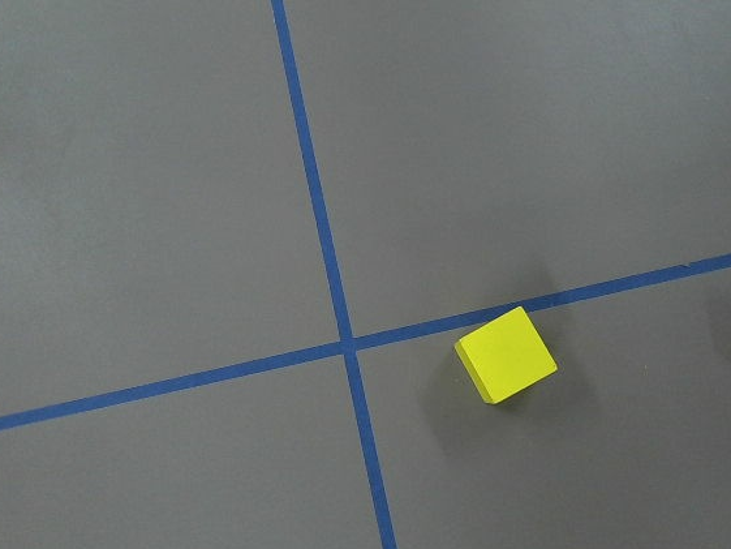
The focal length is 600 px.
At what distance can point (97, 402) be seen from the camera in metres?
0.478

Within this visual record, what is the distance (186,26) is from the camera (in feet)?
1.758

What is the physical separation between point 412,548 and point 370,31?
1.380 ft

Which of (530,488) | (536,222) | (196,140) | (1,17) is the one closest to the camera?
(530,488)

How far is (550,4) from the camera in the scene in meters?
0.519

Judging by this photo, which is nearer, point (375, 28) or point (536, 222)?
point (536, 222)

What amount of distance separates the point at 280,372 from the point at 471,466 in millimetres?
162

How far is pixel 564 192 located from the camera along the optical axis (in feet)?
1.598

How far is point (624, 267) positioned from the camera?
1.551 feet

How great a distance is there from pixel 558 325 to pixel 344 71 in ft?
0.907

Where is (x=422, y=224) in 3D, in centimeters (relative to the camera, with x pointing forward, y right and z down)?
(48.9, 4.6, -4.0)

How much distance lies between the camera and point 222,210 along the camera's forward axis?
502mm

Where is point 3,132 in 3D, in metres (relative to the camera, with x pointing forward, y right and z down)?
(0.527, -0.313, -0.123)

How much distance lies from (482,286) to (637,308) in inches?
4.75

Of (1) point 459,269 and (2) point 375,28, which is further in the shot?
(2) point 375,28

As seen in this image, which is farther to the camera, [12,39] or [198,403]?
[12,39]

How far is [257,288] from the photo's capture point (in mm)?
487

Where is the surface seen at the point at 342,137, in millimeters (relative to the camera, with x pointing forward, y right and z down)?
(507, -20, -115)

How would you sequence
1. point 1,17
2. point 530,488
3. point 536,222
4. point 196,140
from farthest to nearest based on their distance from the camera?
point 1,17 → point 196,140 → point 536,222 → point 530,488

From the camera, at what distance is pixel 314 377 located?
472 millimetres

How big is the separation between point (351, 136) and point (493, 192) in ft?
0.417

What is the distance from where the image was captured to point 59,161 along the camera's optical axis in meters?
0.519

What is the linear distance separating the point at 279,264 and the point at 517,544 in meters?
0.279
